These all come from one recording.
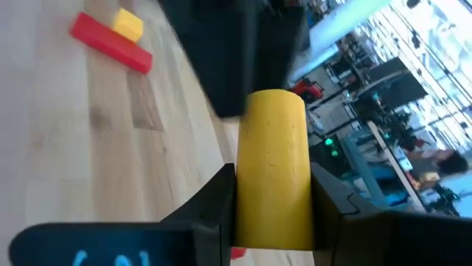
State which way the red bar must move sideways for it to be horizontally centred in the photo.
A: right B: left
A: right
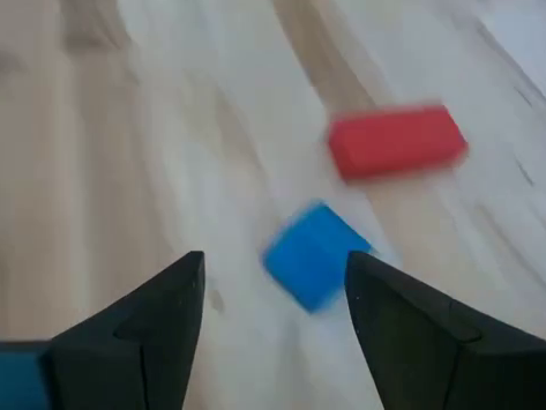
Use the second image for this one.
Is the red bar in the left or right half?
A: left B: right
B: right
